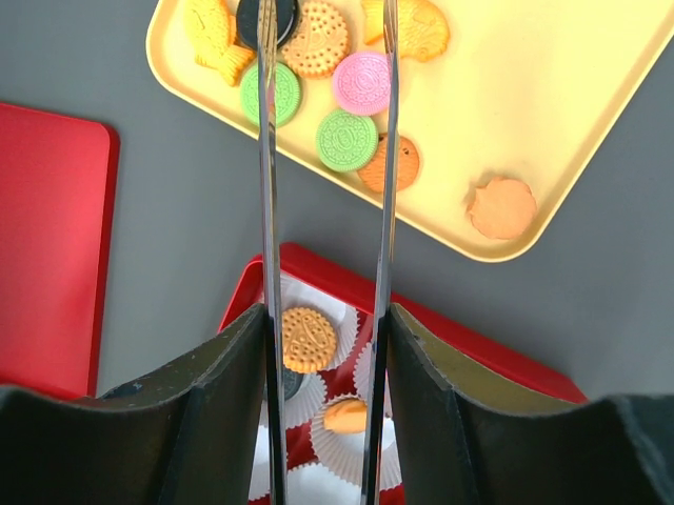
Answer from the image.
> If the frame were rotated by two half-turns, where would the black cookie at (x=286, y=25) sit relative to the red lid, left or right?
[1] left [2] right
2
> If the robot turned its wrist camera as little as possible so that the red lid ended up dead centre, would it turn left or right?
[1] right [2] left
2
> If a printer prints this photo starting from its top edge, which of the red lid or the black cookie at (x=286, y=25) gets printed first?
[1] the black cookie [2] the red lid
1
